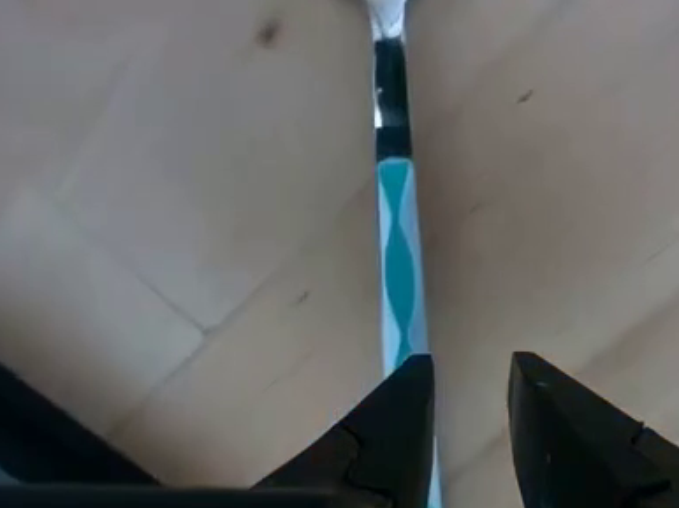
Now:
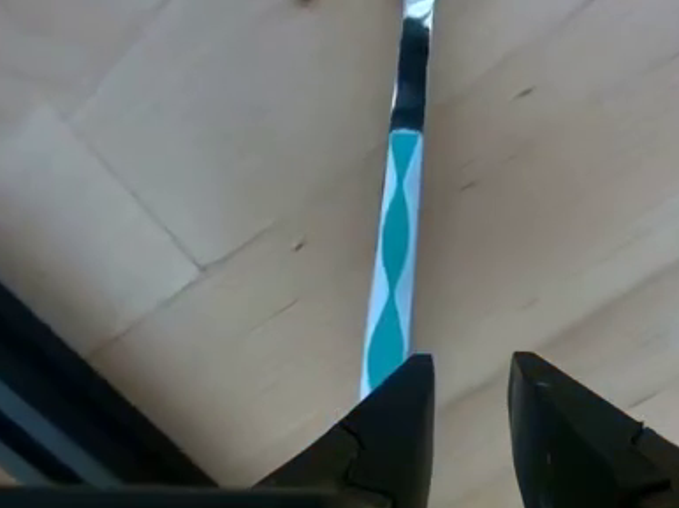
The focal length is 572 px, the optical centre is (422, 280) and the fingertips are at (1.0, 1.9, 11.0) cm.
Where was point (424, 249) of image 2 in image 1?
[435, 283]
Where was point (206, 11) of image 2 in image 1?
[171, 65]
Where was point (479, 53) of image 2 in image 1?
[463, 62]
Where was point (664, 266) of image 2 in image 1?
out of view
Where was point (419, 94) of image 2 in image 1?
[402, 118]
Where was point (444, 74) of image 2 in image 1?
[428, 88]
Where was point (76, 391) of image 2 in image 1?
[95, 475]
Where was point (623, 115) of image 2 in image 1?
[636, 105]
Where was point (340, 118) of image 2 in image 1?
[324, 155]
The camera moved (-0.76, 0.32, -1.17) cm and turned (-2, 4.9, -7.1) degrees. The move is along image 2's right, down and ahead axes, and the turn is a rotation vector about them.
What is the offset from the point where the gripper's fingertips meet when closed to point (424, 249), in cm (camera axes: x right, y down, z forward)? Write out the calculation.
Match in image 1: (435, 283)
Lens distortion: small
Without the rotation = (435, 283) rotated by (2, -4.9, 7.1) degrees = (387, 262)
Parallax in x = 387 − 424 = -37 px
Pixels from centre = 387 − 422 = -35 px
Depth = (focal length × move right − pixels from centre × move ahead) ÷ parallax = (572 × (-0.76) − (-35) × (-1.17)) ÷ (-37) = (-434.72 − 40.95) ÷ (-37) = -475.67 ÷ (-37) = 12.9 cm
Right of the camera = (x − centre x) × depth ÷ focal length = (424 − 422) × 12.9 ÷ 572 = 0.0 cm
Down from the camera = (y − centre y) × depth ÷ focal length = (249 − 280) × 12.9 ÷ 572 = -0.7 cm
From the fingertips = (right, down, depth) − fingertips = (0.0, -0.7, 12.9) − (1.0, 1.9, 11.0) = (-1.0, -2.6, 1.9) cm
Between the fingers? no
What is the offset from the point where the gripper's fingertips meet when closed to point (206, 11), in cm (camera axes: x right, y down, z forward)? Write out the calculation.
Match in image 1: (171, 65)
Lens distortion: small
Without the rotation = (171, 65) rotated by (2, -4.9, 7.1) degrees = (138, -2)
Parallax in x = 138 − 206 = -68 px
Pixels from centre = 138 − 422 = -284 px
Depth = (focal length × move right − pixels from centre × move ahead) ÷ parallax = (572 × (-0.76) − (-284) × (-1.17)) ÷ (-68) = (-434.72 − 332.28) ÷ (-68) = -767 ÷ (-68) = 11.3 cm
Right of the camera = (x − centre x) × depth ÷ focal length = (206 − 422) × 11.3 ÷ 572 = -4.3 cm
Down from the camera = (y − centre y) × depth ÷ focal length = (11 − 280) × 11.3 ÷ 572 = -5.3 cm
From the fingertips = (right, down, depth) − fingertips = (-4.3, -5.3, 11.3) − (1.0, 1.9, 11.0) = (-5.3, -7.2, 0.3) cm
Between the fingers? no
